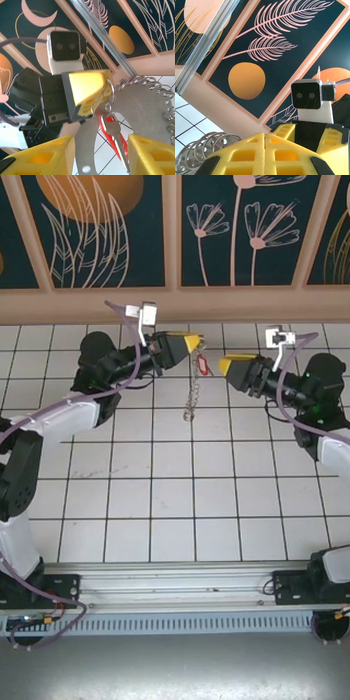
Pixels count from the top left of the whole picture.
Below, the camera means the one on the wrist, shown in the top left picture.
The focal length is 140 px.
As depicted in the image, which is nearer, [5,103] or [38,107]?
[38,107]

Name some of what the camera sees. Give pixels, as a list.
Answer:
- keyring [115,135]

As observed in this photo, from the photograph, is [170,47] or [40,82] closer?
[40,82]

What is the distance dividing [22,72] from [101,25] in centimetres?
65.0

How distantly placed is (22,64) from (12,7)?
0.27m

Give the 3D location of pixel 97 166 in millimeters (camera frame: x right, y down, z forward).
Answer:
(35, 289, 517)

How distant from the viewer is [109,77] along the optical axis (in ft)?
0.46

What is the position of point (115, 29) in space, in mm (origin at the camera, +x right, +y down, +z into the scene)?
(143, -296, 726)

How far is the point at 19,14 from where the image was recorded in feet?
2.32

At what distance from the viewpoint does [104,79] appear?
0.14m

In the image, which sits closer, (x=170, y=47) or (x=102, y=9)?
(x=170, y=47)

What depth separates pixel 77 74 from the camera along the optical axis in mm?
145

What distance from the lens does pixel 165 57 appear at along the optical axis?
59.3 centimetres

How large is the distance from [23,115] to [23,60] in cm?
47.6

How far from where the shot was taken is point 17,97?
25.8 cm

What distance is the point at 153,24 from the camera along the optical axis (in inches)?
20.66

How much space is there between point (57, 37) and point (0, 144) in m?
0.26

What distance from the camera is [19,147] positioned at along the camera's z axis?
0.30 meters
